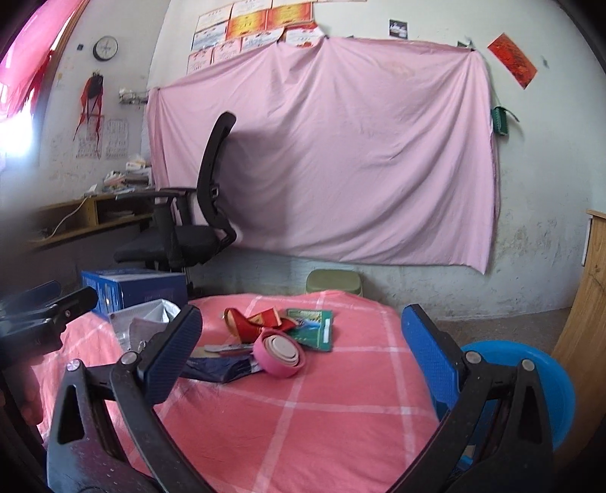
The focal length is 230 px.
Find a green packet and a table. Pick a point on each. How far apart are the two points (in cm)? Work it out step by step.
Green packet: pixel (313, 328), depth: about 29.1 cm
Table: pixel (341, 417), depth: about 15.0 cm
Gap across the image: about 3.6 cm
Depth gap = 29.1 - 15.0 = 14.1 cm
Total distance = sqrt(gap across the image^2 + depth gap^2) = sqrt(3.6^2 + 14.1^2) = 14.6 cm
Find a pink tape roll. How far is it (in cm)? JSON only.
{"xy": [280, 351], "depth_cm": 21.4}
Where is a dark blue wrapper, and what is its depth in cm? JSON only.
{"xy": [224, 368], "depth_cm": 19.5}
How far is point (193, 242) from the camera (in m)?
0.785
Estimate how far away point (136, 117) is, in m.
1.137
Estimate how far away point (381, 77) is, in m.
0.819
